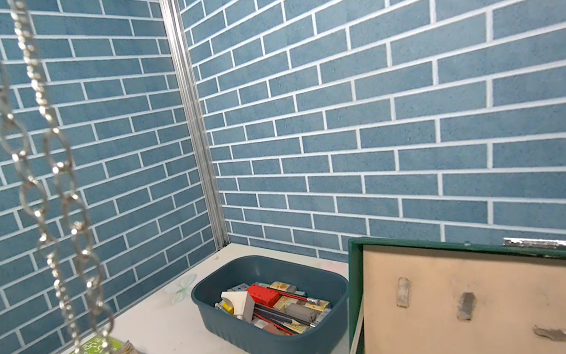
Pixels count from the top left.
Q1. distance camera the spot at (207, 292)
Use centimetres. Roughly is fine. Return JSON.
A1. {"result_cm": 54}

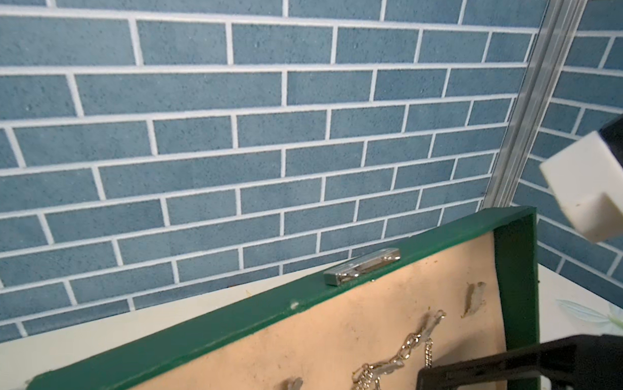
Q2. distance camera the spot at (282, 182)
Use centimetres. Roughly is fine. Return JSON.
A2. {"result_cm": 46}

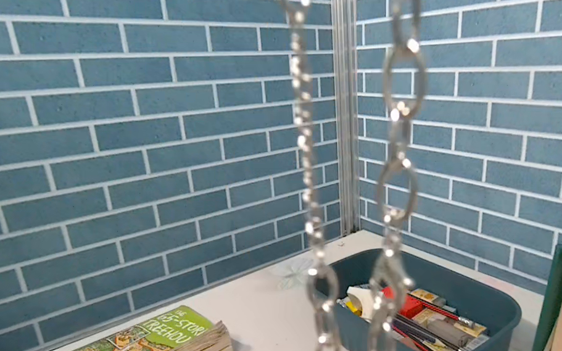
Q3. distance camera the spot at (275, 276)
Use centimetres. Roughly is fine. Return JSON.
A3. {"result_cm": 70}

